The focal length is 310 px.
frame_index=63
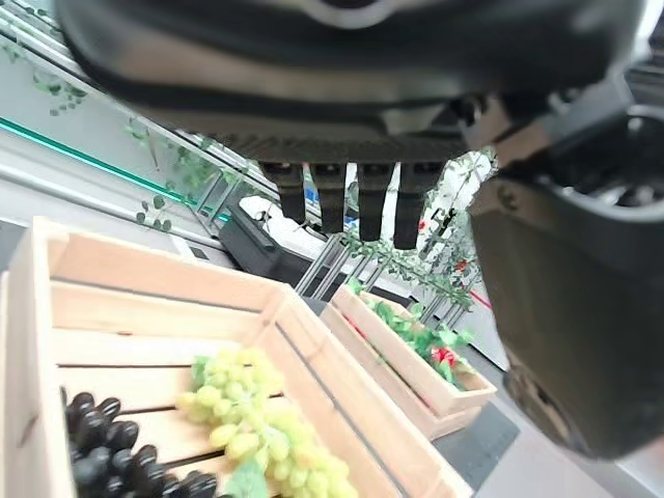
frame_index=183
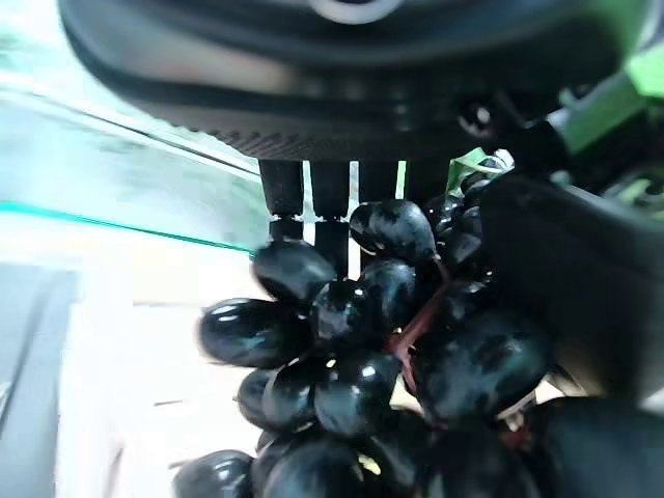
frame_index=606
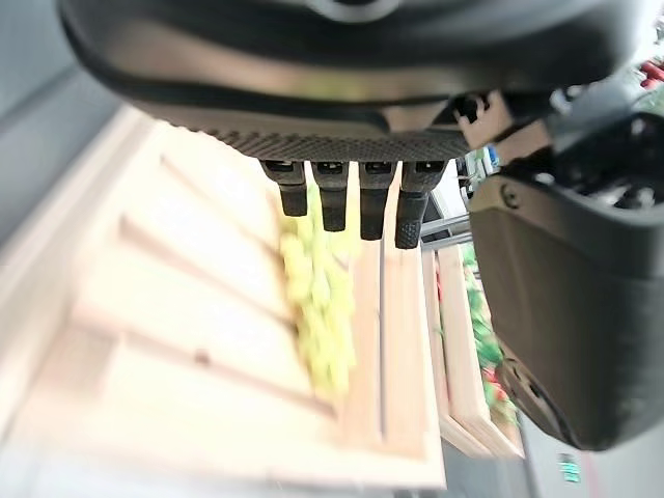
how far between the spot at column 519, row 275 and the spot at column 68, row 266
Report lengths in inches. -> They're about 8.3 inches apart.
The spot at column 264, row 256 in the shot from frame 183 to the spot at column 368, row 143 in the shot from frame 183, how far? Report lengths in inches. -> About 1.7 inches, straight-line.
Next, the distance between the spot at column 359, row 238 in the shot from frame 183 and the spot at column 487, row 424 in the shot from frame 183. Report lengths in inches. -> Approximately 2.6 inches.
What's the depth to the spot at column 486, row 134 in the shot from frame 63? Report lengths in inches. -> It's roughly 2.4 inches from the lens.
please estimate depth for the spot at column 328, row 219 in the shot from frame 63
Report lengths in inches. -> 6.5 inches, roughly.
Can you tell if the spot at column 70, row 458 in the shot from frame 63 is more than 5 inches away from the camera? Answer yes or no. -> yes
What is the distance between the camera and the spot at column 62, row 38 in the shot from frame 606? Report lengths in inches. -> It's 10.4 inches away.
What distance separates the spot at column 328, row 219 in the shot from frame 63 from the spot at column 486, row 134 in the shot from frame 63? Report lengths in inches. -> Straight line: 4.3 inches.
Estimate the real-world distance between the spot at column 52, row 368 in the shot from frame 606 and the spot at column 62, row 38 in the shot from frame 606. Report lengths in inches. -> That's roughly 10.9 inches.
